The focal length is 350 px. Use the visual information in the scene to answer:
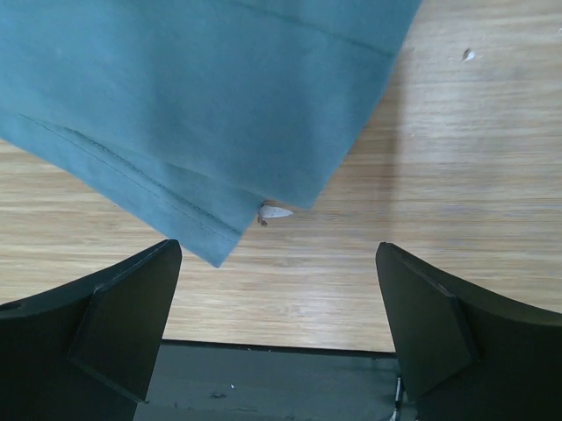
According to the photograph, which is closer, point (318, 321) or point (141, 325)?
point (141, 325)

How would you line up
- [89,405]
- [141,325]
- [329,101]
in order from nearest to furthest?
[89,405]
[141,325]
[329,101]

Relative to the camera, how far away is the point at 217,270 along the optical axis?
0.19m

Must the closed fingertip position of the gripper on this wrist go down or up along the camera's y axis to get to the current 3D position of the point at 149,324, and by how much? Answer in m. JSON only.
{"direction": "down", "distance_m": 0.022}

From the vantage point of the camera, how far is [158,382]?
0.24 meters

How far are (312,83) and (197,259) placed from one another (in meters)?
0.11

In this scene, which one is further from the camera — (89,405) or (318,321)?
(318,321)

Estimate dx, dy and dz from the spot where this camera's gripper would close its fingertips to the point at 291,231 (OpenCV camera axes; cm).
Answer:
(0.7, -0.7, 2.3)

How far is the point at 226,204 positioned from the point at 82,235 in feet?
0.29

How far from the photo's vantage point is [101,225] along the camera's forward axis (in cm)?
18.7

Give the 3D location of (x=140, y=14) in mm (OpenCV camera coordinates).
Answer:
(-55, -76, 132)

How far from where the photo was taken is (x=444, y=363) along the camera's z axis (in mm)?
89

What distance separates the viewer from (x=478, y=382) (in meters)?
0.07

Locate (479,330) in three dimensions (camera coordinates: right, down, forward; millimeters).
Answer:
(43, 26, 74)

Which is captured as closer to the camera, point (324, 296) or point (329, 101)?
point (329, 101)

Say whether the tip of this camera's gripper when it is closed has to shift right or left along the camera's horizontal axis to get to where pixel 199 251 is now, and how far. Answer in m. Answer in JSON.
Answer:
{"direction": "left", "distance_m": 0.041}

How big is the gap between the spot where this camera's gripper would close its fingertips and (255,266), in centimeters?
4.0

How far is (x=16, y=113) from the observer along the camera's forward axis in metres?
0.16

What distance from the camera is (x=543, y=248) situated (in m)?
0.16

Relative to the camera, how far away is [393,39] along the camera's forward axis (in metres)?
0.12

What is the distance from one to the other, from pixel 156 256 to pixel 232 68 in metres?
0.08

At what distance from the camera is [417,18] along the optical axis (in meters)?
0.12

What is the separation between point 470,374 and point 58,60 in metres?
0.18

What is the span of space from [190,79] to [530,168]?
14.6cm

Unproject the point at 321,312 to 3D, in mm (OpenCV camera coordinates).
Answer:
(22, 58, 193)

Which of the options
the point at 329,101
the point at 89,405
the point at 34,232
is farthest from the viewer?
the point at 34,232

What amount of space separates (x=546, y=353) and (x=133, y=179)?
0.17 meters
